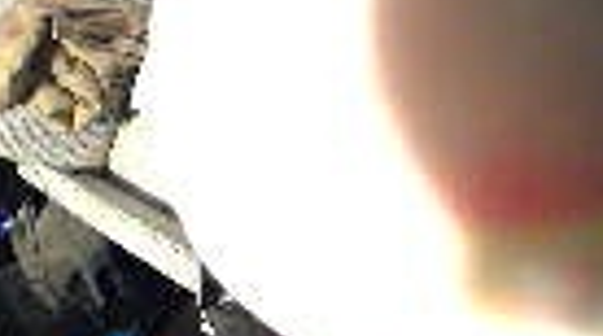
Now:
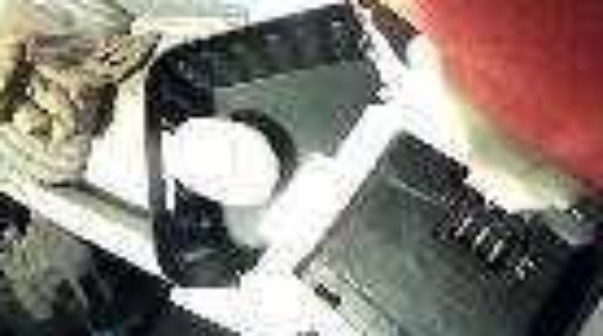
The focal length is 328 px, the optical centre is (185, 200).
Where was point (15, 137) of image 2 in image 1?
[34, 118]
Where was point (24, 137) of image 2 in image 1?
[44, 119]
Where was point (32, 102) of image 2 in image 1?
[56, 82]
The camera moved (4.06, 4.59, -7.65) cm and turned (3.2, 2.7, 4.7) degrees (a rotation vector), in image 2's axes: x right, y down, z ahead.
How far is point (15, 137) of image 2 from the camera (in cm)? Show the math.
Same point in image 1: (34, 118)
Lens distortion: too large to triangulate
Depth: about 85.9 cm
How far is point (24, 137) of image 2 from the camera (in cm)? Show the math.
Same point in image 1: (44, 119)
Lens distortion: too large to triangulate
Depth: about 87.4 cm
